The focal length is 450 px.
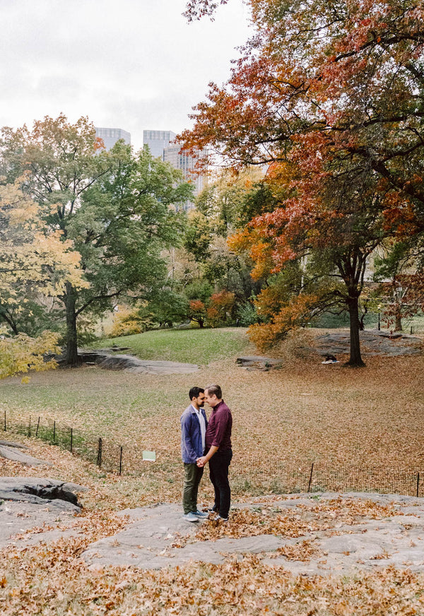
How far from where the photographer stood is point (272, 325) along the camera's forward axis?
2134 cm

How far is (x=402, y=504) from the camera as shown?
6766 millimetres

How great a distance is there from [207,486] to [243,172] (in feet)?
25.7

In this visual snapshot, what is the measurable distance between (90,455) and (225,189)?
35.9 meters

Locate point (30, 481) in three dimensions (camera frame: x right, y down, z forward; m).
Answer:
(-2.97, 2.83, 7.29)

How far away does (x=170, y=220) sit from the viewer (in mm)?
28484

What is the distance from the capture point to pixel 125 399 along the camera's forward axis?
18047 mm

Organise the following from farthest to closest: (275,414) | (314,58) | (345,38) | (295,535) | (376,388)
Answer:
(376,388) → (275,414) → (314,58) → (345,38) → (295,535)

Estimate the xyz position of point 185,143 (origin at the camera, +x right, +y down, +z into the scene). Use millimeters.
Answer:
(-661, -4118, 11141)

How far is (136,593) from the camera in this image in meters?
3.79

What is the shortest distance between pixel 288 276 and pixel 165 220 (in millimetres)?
9763

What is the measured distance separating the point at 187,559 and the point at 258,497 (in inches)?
150

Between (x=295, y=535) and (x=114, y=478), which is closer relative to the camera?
(x=295, y=535)

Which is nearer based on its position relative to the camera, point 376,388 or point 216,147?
point 216,147

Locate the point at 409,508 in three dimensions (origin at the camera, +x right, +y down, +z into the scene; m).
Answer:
(2.84, 2.88, 6.42)

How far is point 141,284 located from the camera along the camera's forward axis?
91.0 ft

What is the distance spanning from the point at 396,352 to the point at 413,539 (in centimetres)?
1946

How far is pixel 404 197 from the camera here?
10.4 m

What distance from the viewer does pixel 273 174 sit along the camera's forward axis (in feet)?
42.8

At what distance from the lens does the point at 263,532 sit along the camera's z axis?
210 inches

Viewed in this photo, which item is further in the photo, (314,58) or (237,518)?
(314,58)

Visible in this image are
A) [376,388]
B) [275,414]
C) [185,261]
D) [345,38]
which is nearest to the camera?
[345,38]

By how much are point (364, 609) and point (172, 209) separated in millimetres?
27118
